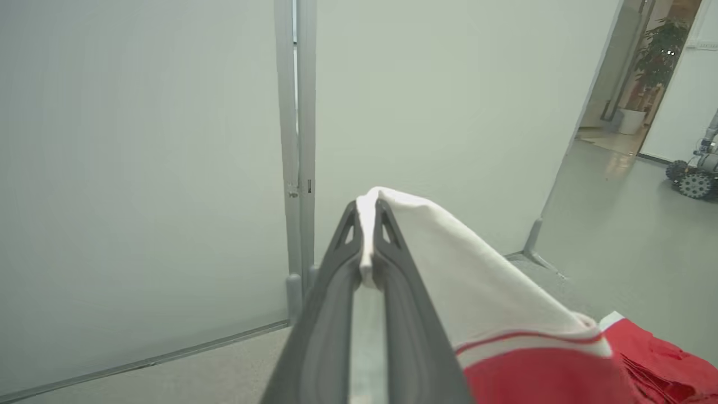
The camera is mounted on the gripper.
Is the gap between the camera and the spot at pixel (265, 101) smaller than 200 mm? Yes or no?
no
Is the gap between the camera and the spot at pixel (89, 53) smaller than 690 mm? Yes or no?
yes
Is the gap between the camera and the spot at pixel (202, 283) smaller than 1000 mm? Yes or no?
yes
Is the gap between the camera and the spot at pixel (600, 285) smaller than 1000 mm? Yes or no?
no
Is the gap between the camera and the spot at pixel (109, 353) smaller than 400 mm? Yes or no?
no
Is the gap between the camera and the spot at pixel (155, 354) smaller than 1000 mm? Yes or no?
yes
